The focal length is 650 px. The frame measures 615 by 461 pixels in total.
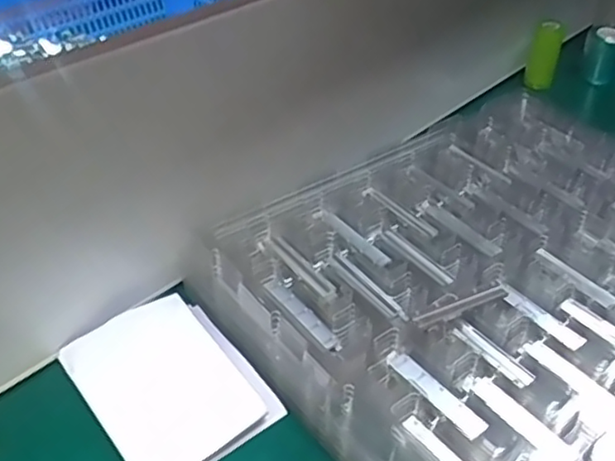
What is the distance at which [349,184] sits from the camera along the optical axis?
624mm

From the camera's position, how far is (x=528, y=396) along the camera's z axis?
430mm

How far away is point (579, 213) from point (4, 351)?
0.498m

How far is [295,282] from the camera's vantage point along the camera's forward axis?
1.726ft

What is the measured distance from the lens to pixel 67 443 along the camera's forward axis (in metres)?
0.470

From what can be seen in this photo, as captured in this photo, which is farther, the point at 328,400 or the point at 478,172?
the point at 478,172

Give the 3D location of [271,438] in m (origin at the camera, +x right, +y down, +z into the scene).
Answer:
(-0.026, 0.150, 0.469)

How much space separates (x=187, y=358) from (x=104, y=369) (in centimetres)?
6.3

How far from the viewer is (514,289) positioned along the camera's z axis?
0.511 m

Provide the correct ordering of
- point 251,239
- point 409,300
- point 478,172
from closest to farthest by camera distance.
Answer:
1. point 409,300
2. point 251,239
3. point 478,172

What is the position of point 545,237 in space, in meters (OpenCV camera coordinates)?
(0.209, 0.006, 0.554)

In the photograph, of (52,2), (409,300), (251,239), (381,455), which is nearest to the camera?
(381,455)

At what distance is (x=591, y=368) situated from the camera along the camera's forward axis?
44.8 centimetres

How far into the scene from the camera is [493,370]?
450mm

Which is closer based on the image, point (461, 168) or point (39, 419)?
point (39, 419)

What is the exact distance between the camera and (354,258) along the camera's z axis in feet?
1.798

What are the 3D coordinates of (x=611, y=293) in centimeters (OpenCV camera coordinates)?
(24.9, 5.1, 50.9)

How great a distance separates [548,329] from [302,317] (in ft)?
0.617

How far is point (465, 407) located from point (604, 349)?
0.123m

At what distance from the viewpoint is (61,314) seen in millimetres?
543

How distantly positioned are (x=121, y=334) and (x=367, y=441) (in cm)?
23.2

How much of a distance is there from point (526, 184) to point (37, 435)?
0.472 metres

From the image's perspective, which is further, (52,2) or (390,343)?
(52,2)
